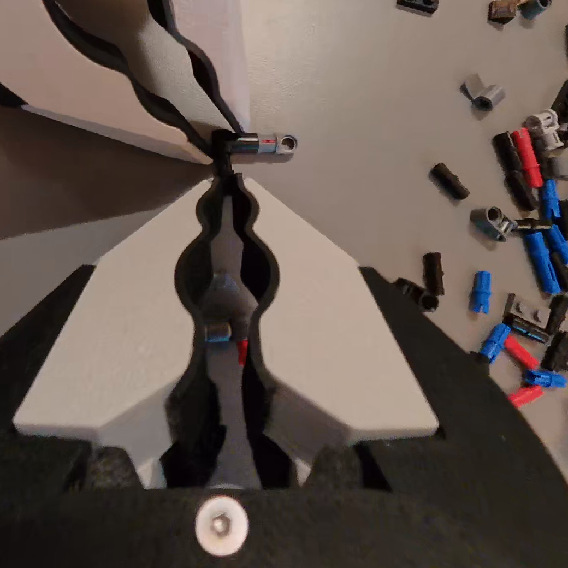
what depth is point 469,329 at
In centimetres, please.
18.1
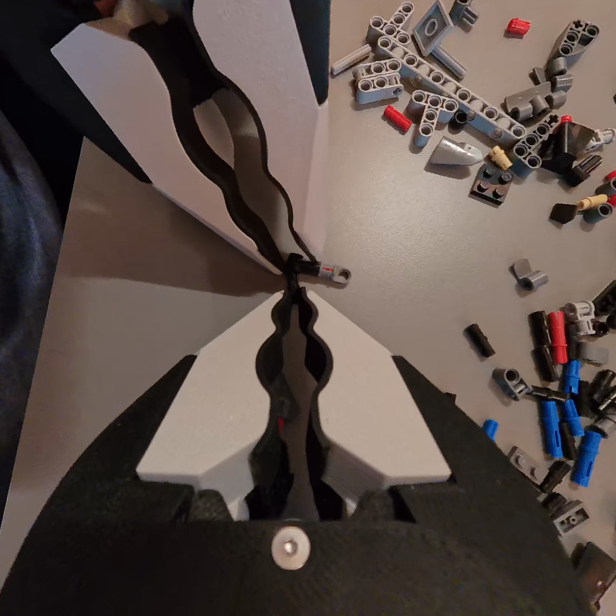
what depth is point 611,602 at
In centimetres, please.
13.7
